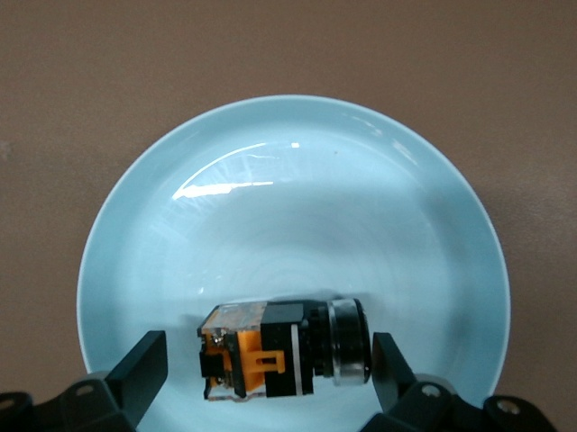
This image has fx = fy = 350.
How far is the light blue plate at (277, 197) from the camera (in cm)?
14.9
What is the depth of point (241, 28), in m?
0.162
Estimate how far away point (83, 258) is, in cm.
14.9
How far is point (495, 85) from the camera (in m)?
0.160
